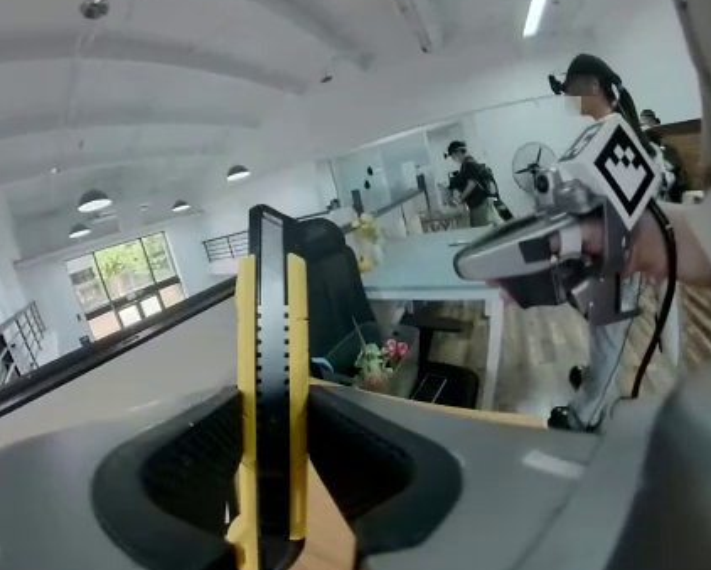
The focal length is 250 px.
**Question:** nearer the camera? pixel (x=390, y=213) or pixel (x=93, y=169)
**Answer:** pixel (x=390, y=213)

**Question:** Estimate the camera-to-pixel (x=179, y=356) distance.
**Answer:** 0.59 meters

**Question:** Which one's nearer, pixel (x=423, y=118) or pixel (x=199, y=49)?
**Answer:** pixel (x=199, y=49)

